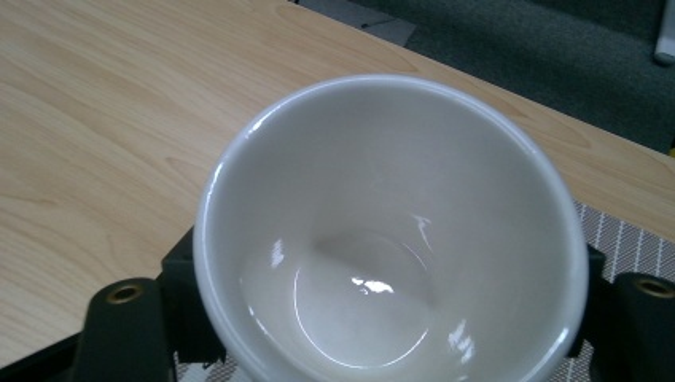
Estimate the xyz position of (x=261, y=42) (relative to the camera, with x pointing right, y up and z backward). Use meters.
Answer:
(-0.063, 0.125, -0.291)

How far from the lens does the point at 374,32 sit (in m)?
1.20

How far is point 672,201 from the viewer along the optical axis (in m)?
0.24

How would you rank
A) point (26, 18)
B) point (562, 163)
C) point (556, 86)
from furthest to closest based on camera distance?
point (556, 86), point (26, 18), point (562, 163)

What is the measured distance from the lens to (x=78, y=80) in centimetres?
26.6

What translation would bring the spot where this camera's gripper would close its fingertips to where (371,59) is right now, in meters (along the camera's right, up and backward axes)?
(0.020, 0.116, -0.175)

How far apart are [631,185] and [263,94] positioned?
27.8 centimetres

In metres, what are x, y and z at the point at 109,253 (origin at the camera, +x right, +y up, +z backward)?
(-0.140, -0.039, -0.211)

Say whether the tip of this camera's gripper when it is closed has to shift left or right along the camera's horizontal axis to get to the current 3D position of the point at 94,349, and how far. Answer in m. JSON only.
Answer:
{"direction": "left", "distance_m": 0.045}

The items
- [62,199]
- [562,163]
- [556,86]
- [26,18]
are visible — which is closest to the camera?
[62,199]

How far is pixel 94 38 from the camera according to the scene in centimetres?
28.5

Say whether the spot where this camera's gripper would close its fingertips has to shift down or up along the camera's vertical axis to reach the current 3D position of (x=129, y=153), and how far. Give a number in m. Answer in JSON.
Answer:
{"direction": "up", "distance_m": 0.033}

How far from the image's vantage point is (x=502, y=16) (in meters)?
1.26

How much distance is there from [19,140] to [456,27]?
51.00 inches

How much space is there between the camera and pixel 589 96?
112.3cm

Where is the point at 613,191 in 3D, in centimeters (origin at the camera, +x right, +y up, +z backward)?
(19.6, -0.1, -24.4)

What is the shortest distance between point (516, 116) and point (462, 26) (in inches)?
44.77

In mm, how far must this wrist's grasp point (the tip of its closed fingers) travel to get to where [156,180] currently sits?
178

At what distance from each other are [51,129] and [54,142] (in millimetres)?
12

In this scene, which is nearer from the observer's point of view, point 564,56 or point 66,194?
point 66,194

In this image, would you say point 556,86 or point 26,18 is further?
point 556,86

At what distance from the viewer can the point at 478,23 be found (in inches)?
48.75

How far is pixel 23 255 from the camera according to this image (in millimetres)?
209

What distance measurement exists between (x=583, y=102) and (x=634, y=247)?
3.668ft

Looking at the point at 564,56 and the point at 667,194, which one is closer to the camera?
the point at 667,194

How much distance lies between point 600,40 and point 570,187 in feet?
4.50

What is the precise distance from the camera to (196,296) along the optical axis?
0.07 m
